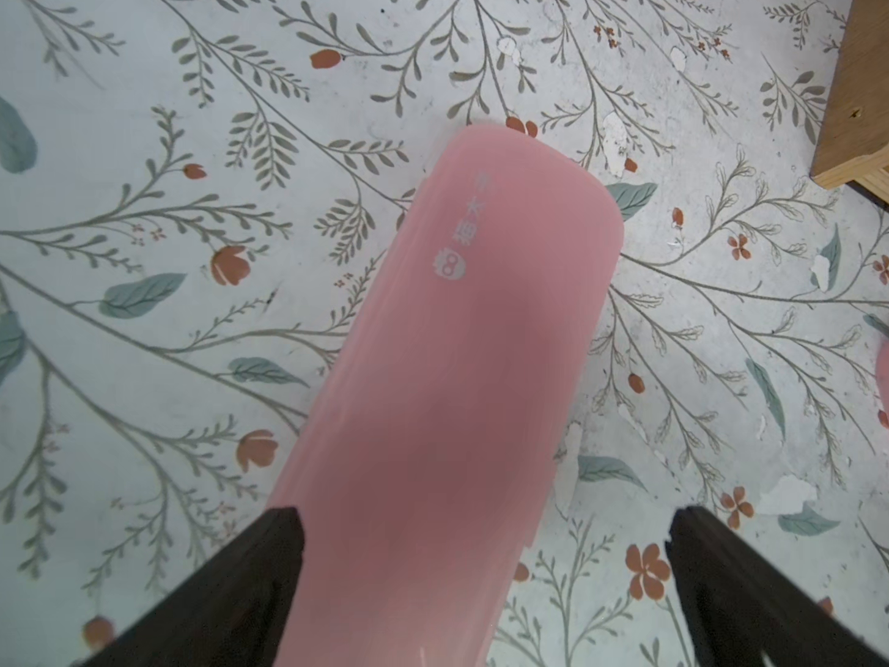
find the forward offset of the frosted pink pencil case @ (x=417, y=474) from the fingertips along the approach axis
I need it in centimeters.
3.0
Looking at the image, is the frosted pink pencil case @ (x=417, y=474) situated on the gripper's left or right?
left
